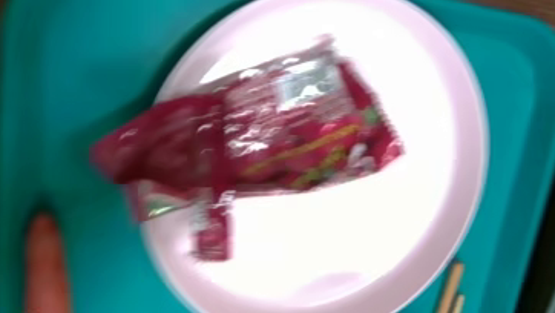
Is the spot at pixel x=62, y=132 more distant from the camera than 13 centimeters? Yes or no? Yes.
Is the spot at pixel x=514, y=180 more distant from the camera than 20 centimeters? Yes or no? Yes.
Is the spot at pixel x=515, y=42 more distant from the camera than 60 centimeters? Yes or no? No.
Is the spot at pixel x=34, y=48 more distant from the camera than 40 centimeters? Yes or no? No.
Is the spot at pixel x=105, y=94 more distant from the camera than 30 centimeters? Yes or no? No.
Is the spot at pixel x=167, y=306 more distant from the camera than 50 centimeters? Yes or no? No.
